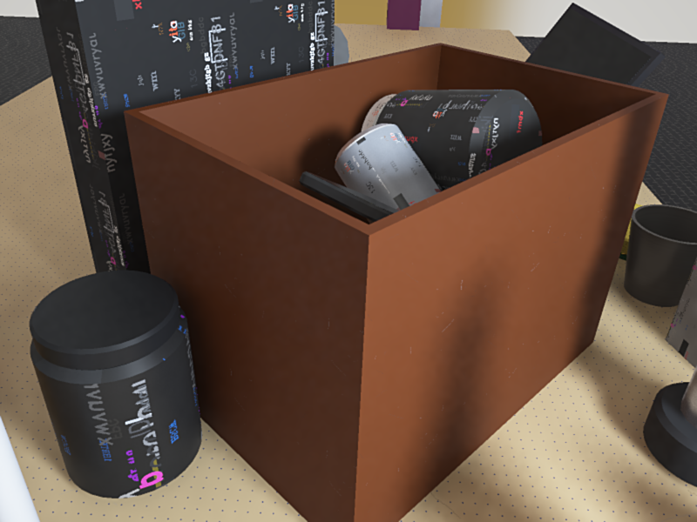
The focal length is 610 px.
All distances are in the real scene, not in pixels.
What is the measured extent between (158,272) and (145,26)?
0.16 meters

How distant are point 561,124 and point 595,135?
0.416ft

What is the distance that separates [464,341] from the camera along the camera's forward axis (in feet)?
1.13

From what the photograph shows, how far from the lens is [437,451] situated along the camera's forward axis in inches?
15.06

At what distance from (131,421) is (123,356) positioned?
45 mm

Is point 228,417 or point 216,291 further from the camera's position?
point 228,417

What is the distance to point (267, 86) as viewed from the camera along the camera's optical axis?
0.42 meters

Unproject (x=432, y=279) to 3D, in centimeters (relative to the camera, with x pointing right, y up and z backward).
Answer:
(4.0, -0.9, -29.1)

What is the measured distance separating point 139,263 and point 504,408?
0.29 metres

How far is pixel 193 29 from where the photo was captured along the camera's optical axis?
16.98 inches

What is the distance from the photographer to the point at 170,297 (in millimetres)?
369

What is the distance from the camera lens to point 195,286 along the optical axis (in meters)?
0.38

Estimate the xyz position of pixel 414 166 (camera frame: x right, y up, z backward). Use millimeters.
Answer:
(44, 63, -410)

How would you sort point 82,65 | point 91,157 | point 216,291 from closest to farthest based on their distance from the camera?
point 216,291
point 82,65
point 91,157

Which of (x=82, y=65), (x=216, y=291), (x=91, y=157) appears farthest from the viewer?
(x=91, y=157)

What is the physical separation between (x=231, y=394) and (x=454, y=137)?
0.736ft

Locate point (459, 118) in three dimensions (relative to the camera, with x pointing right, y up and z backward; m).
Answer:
(0.075, 0.096, -0.413)

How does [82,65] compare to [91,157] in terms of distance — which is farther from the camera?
[91,157]

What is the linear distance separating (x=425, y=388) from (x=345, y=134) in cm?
23.9

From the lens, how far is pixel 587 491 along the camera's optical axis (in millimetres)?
405

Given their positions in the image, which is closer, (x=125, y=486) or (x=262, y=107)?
(x=125, y=486)

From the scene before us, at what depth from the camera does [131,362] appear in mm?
341

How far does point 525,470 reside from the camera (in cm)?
41.9
